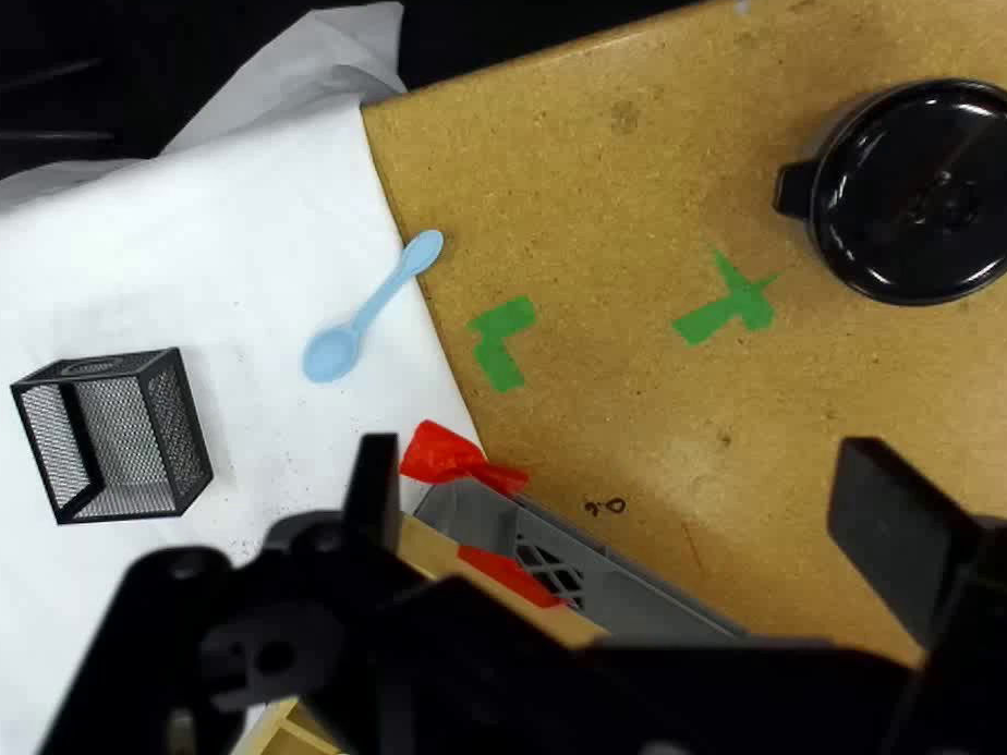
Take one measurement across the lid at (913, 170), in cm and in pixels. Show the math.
Actual span: about 12.3 cm
Opposite edges: (863, 103), (994, 280)
Span in the image = sqrt((994 - 863)^2 + (280 - 103)^2) = 220 px
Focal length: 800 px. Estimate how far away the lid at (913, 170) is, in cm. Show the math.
Distance = focal length * actual span / span in the image = 800 * 12.3 / 220 = 44.7 cm
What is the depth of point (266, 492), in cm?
63.5
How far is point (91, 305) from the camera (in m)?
0.60
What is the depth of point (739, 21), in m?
0.49
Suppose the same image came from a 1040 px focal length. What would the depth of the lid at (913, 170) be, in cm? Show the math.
Distance = focal length * actual span / span in the image = 1040 * 12.3 / 220 = 58.1 cm
